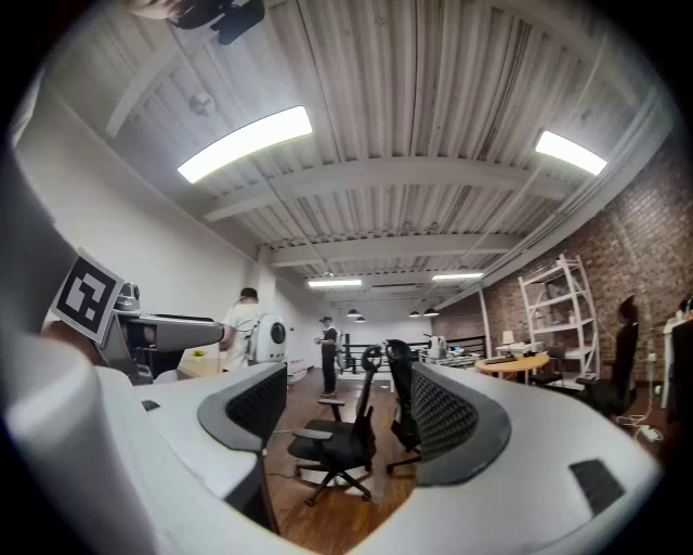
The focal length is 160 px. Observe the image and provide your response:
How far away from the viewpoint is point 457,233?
2.81 meters

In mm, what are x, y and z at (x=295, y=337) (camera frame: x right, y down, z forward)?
(-1357, 1510, 3983)

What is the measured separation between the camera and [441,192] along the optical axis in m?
1.97

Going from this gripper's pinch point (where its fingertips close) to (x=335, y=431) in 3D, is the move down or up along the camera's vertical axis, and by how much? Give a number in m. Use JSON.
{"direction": "down", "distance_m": 1.068}

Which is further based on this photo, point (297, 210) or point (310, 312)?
point (310, 312)

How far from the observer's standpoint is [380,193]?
2091 millimetres

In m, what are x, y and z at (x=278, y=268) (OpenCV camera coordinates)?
(-1.543, -0.235, 3.506)

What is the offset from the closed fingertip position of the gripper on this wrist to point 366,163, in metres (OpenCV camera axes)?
(0.206, -1.292, 1.438)

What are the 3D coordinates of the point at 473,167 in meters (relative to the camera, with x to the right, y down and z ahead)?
(1.363, -1.208, 1.321)

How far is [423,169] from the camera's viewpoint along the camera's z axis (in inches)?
55.92

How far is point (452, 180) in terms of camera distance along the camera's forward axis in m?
1.46

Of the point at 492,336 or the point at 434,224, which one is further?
the point at 492,336

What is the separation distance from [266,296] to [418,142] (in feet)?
11.16

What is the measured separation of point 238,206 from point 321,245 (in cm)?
172.3

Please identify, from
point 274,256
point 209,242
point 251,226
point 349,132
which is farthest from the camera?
point 274,256

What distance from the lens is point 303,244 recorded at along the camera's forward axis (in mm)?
3325

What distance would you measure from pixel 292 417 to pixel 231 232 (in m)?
2.91

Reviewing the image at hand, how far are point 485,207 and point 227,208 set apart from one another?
3.85 metres

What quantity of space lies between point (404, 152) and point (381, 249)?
1.74 meters

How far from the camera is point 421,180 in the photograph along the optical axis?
5.005 feet

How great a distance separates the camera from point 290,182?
1.66 meters

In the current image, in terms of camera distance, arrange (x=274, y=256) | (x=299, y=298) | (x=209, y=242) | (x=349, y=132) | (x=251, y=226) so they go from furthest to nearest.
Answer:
(x=299, y=298), (x=274, y=256), (x=251, y=226), (x=209, y=242), (x=349, y=132)

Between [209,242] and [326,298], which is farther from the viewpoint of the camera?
[326,298]

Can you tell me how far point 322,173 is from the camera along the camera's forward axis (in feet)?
5.29

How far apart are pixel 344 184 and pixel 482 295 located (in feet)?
15.36

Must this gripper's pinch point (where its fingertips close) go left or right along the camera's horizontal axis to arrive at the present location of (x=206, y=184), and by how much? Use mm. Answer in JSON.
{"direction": "left", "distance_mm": 1926}

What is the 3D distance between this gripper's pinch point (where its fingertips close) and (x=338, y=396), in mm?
3207
